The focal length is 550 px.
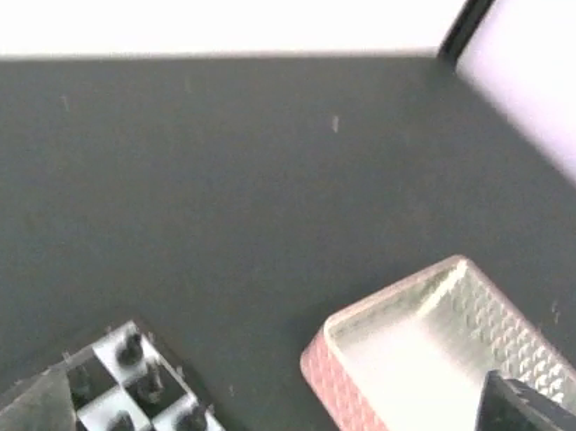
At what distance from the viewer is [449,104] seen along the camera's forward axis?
0.767 metres

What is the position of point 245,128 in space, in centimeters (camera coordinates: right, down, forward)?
(-4.5, -9.3, 58.7)

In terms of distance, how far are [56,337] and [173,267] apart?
0.104m

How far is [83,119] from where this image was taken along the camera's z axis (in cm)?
51.5

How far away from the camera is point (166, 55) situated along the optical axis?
0.632m

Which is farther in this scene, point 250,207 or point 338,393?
point 250,207

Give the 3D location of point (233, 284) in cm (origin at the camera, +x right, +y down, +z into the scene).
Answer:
(-4.4, 5.6, 44.3)

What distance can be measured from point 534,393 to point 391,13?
0.806 metres

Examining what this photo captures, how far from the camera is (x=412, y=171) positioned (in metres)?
0.629

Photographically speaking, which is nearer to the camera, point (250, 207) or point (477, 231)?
point (250, 207)

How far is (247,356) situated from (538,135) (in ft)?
2.028

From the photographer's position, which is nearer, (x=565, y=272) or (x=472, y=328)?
(x=472, y=328)

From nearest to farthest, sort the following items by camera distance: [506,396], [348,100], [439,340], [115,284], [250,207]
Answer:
1. [506,396]
2. [115,284]
3. [439,340]
4. [250,207]
5. [348,100]

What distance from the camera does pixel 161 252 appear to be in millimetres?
442

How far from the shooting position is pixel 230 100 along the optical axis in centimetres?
61.1

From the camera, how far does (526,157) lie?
2.409ft

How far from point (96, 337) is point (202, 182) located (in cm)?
19.3

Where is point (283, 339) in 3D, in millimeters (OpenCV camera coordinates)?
(-3, 96, 425)

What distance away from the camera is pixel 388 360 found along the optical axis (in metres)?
0.443

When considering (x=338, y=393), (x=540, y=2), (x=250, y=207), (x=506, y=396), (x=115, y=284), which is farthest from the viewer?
(x=540, y=2)

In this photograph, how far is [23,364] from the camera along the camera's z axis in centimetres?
34.5

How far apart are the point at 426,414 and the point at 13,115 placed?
436 millimetres
